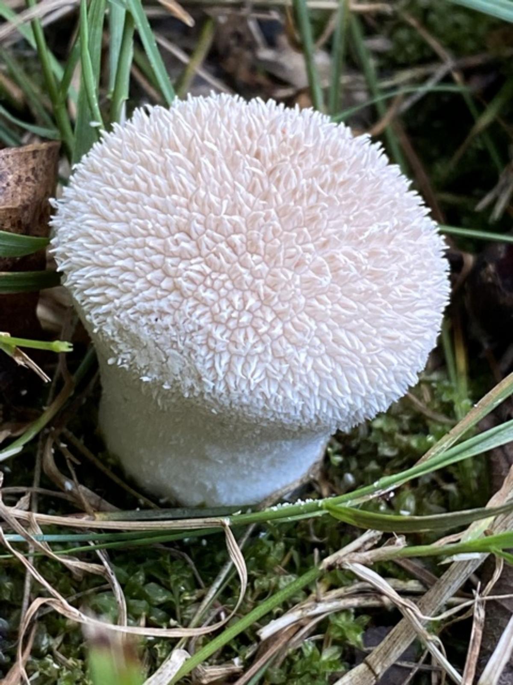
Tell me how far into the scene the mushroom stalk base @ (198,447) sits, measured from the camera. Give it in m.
About 0.125 m.

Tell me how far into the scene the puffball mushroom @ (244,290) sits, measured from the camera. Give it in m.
About 0.109 m.

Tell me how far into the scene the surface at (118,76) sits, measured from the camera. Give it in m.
About 0.135 m.

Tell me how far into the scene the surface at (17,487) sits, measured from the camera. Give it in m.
About 0.130 m.

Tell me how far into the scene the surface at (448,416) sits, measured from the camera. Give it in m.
About 0.150 m.

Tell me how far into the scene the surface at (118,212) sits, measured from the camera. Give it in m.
About 0.111 m.

